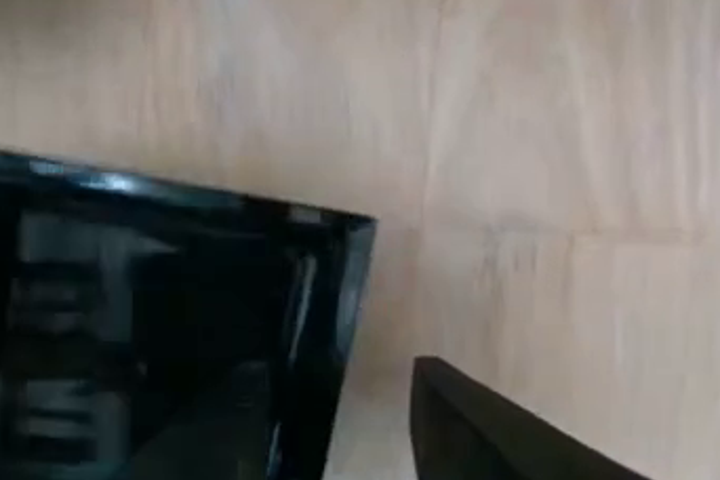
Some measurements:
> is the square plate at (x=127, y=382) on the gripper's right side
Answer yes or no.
No.
